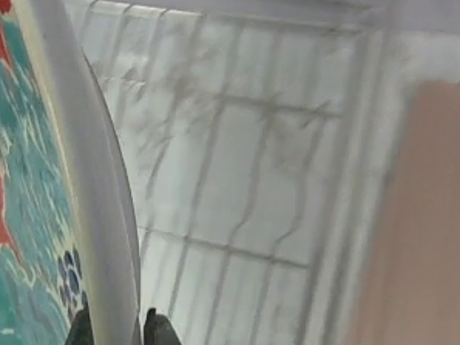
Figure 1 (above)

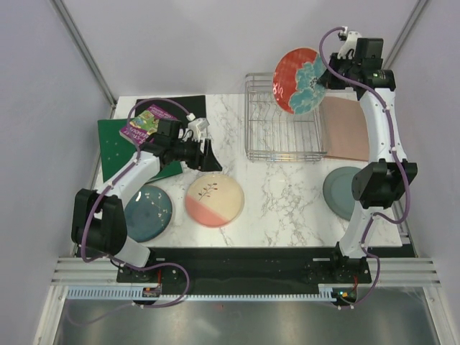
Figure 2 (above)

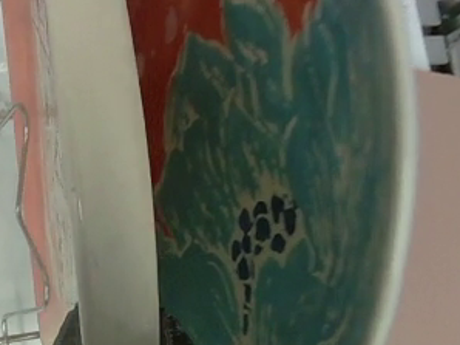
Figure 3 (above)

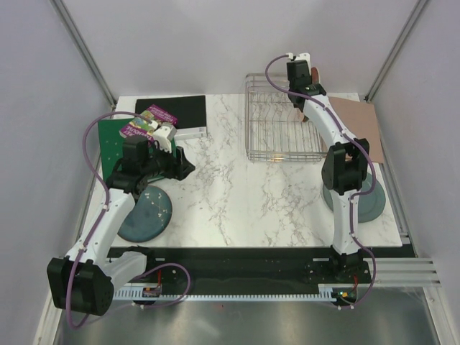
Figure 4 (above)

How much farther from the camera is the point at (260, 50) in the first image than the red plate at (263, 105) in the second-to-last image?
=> 0.305 m
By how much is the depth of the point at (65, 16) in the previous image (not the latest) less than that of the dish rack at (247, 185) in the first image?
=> 0.362 m
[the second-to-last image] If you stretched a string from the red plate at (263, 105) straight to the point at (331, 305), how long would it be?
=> roughly 0.059 m
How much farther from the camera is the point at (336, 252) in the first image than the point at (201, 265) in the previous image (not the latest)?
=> 0.228 m
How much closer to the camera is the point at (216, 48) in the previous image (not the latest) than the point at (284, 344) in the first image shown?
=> 0.231 m
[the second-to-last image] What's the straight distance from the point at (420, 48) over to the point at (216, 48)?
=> roughly 0.297 m
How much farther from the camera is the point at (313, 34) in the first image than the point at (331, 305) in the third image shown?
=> 0.316 m
